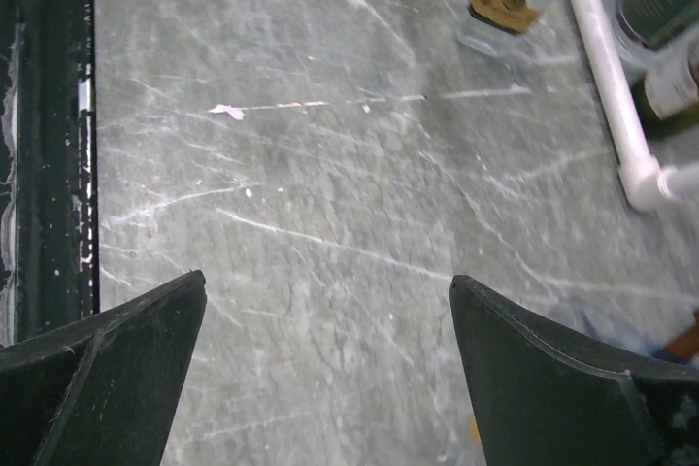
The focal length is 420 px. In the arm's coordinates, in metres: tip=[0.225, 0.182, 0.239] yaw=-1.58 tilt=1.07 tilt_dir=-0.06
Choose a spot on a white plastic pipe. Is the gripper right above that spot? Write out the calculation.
White plastic pipe: at (638, 170)
Where the gripper would land: (310, 302)
Offset right in the picture ≈ 0.315 m
Offset up in the picture ≈ 0.127 m
Picture right, in the arm's axes = (cos(yaw), sin(yaw)) = (cos(-1.58), sin(-1.58)) = (-0.009, -1.000)
Picture up, in the arm's axes = (-sin(yaw), cos(yaw)) = (1.000, -0.009)
Move = offset right × picture right + offset up × picture up = 0.315 × (-0.009, -1.000) + 0.127 × (1.000, -0.009) = (0.124, -0.316) m
Target = tip + move = (0.225, 0.182) + (0.124, -0.316) = (0.349, -0.134) m
Length of the move = √(0.124² + (-0.316)²) = 0.339 m
Lined up (within 0.02 m)? 0.339 ≥ 0.02, so no
